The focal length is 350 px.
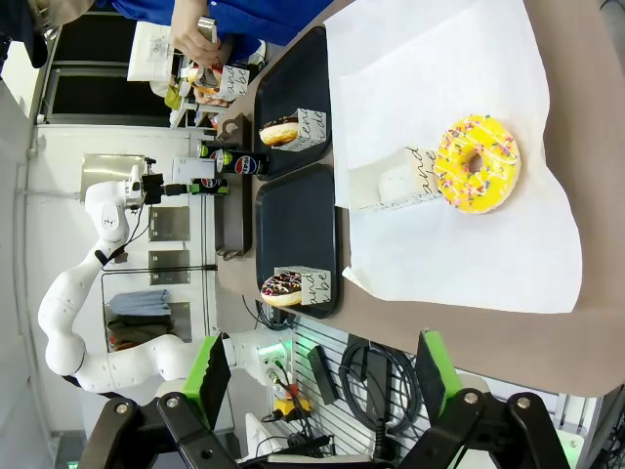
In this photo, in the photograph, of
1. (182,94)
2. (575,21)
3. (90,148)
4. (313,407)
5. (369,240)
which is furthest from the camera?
(90,148)

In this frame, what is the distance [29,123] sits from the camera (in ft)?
9.138

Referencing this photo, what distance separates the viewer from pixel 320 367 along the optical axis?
87.7 cm

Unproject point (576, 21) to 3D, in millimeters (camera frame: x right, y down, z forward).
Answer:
(244, -203, 213)

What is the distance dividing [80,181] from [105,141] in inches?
20.84

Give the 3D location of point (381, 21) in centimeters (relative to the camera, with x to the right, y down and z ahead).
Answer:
(9.2, -29.8, 41.0)

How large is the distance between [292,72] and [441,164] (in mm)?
481

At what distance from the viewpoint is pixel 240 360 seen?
3.337 ft

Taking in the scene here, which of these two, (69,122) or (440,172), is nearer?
(440,172)

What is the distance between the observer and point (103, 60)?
321.7 centimetres

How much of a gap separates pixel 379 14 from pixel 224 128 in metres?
0.703

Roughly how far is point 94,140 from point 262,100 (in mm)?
3468

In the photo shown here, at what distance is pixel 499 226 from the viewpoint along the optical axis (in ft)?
1.007

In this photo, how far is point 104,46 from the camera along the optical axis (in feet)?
10.484

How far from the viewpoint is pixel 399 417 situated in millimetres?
637

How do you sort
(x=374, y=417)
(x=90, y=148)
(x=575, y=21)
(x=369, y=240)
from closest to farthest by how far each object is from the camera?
(x=575, y=21)
(x=369, y=240)
(x=374, y=417)
(x=90, y=148)

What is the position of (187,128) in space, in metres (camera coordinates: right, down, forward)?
(-1.477, -1.334, 3.857)

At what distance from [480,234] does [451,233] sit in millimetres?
38

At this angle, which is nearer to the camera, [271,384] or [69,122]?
[271,384]

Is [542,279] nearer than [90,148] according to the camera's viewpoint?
Yes

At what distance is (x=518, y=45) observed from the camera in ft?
0.861

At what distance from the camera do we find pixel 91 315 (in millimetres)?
3313

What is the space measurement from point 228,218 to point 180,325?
127.43 inches
